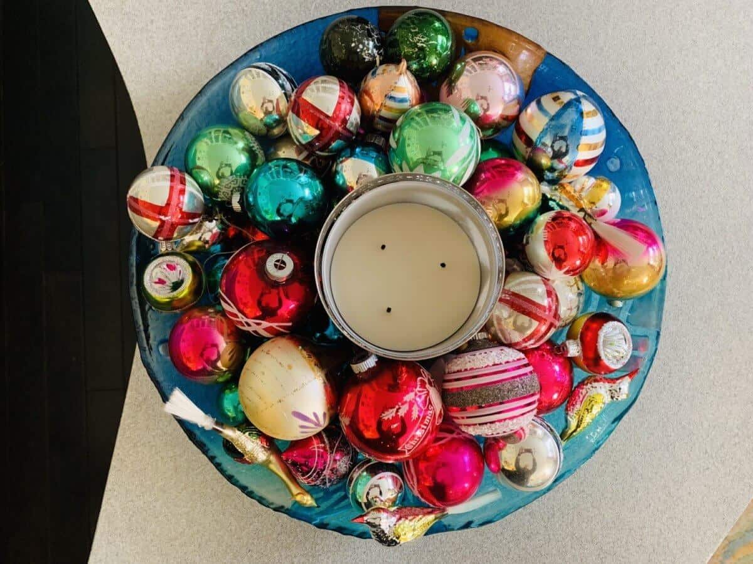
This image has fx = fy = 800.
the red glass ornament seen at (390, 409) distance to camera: 0.514 metres
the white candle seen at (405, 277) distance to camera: 0.535 metres
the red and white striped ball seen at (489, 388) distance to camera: 0.520 metres
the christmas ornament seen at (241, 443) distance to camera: 0.550 metres
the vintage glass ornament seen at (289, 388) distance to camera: 0.521 metres
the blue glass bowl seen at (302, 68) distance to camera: 0.618 metres
